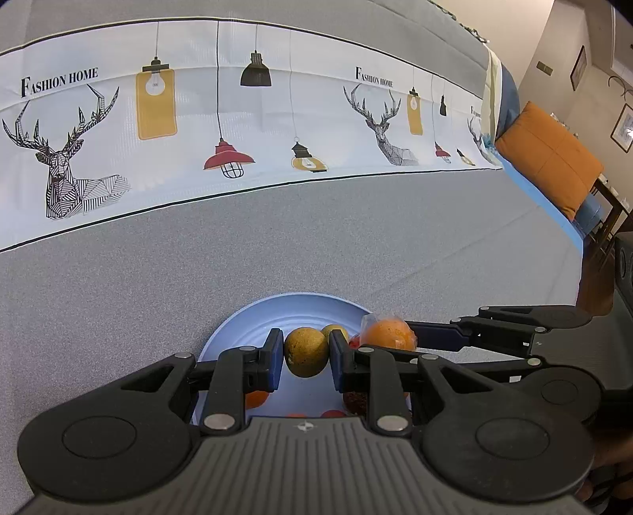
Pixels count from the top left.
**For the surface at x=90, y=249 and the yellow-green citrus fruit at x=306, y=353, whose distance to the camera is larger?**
The surface at x=90, y=249.

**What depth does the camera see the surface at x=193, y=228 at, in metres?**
0.320 m.

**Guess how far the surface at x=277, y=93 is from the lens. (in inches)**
17.5 in.

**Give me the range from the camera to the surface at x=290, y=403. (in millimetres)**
218 mm.

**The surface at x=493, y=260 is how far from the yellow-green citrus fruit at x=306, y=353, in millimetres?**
465 mm.

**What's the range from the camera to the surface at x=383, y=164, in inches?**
22.6 in.

